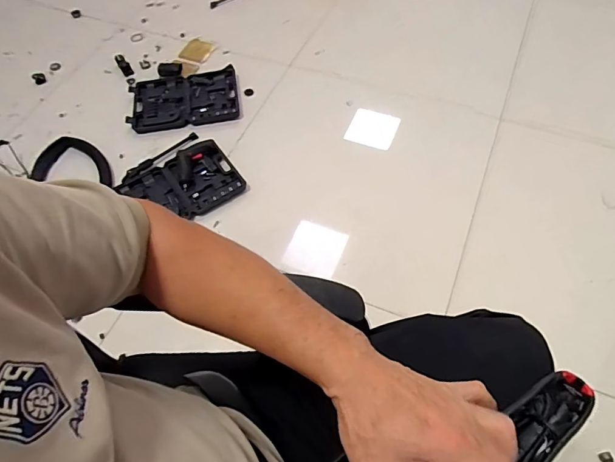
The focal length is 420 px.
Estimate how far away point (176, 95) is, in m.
1.515
